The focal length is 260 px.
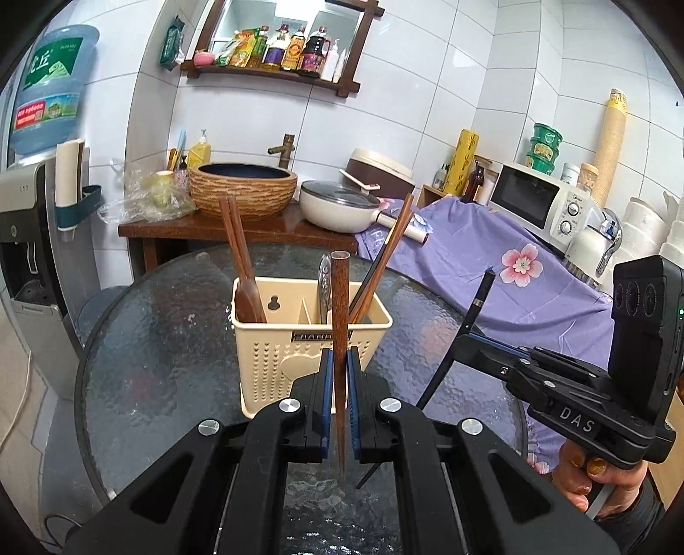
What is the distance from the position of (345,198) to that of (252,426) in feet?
2.631

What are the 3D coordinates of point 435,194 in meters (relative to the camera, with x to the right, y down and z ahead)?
(0.486, -0.482, 1.237)

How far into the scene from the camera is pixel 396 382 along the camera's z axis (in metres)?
0.382

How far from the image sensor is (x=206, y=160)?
90.3 centimetres

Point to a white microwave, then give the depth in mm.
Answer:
(539,201), 747 mm

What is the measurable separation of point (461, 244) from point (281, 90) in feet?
3.226

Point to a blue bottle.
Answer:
(51, 86)

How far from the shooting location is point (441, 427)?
71 mm

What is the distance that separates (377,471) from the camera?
0.250m

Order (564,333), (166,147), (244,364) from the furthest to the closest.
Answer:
(166,147)
(564,333)
(244,364)

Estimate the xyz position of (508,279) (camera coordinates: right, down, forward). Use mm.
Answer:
(564, -25, 759)

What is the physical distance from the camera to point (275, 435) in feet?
0.213

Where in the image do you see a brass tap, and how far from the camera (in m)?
(284, 147), 0.930 m

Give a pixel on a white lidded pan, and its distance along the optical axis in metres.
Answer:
(338,205), 0.776 metres

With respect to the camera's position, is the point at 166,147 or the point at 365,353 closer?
the point at 365,353

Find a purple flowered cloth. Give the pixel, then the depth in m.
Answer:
(513, 273), 0.753 m

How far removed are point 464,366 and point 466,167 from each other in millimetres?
1038

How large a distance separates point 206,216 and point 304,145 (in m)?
0.563

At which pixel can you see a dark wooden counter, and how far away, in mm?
[205,226], 684 mm

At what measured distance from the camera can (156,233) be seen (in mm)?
634

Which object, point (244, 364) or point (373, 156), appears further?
point (373, 156)

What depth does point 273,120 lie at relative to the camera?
93.1 cm

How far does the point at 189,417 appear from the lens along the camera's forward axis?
0.246m
